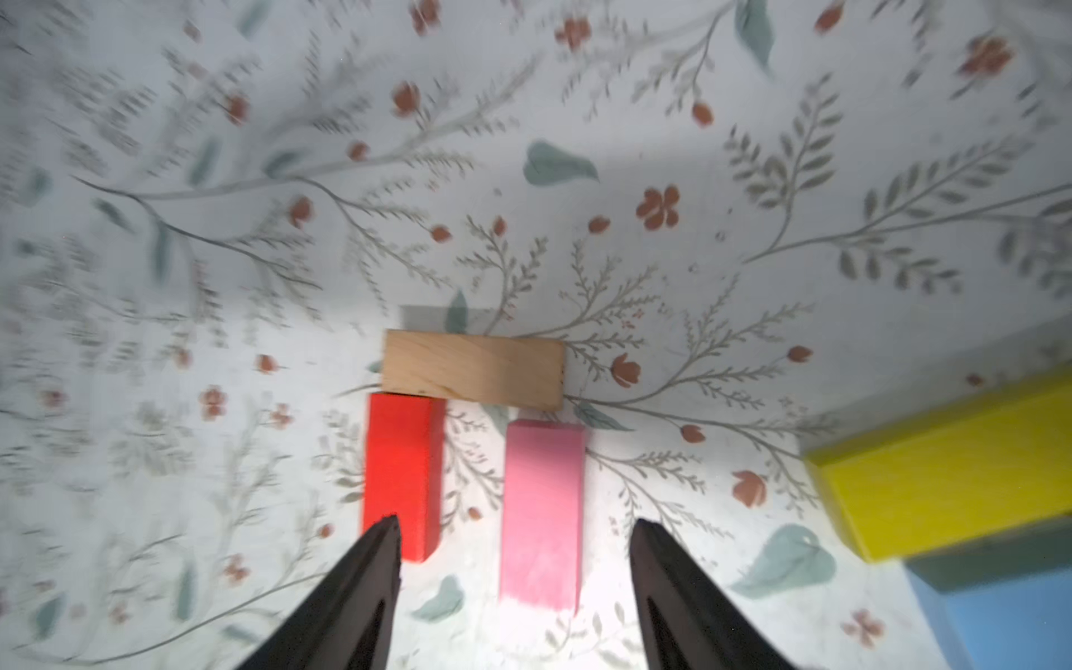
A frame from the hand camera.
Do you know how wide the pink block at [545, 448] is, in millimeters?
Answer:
29 mm
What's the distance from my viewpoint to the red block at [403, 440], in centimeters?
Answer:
15.1 cm
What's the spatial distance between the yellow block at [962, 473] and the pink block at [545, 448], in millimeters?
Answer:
121 mm
